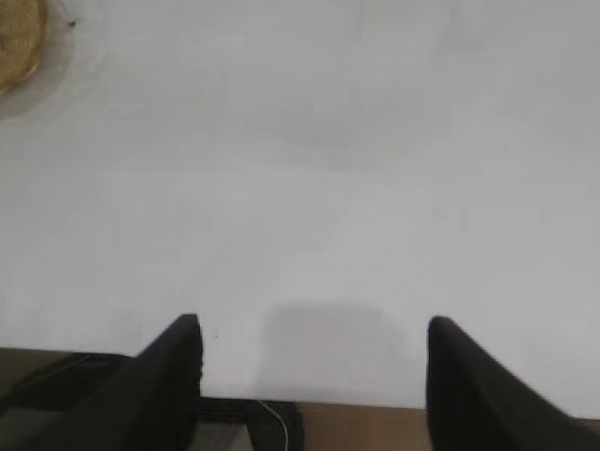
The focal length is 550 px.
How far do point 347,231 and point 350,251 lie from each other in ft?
0.041

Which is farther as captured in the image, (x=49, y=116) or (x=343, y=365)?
(x=49, y=116)

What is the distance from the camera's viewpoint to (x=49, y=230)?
35.9 cm

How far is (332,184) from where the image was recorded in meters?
0.353

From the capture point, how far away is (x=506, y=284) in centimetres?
32.7

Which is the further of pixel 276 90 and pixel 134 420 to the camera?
pixel 276 90

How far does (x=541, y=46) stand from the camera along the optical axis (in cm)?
37.0

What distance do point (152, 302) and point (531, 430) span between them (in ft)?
0.952

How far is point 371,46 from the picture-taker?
1.247ft

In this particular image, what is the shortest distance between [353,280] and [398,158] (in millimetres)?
86

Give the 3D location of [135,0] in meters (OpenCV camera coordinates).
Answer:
(-0.120, -0.165, 0.405)

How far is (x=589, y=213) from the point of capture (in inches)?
13.20

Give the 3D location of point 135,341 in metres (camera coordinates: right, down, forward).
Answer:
(-0.098, 0.069, 0.334)

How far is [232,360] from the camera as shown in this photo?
0.326m

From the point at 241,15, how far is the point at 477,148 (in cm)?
19.2

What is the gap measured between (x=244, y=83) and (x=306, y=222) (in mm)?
110

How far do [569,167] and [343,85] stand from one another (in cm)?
15.6

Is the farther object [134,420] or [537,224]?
[537,224]

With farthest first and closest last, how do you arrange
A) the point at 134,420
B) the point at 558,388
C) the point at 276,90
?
1. the point at 276,90
2. the point at 558,388
3. the point at 134,420

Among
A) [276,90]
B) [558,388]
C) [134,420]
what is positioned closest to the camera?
[134,420]

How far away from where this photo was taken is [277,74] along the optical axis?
38.0 centimetres

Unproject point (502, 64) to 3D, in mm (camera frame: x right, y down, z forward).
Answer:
(137, -109, 368)

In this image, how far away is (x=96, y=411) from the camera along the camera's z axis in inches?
3.27
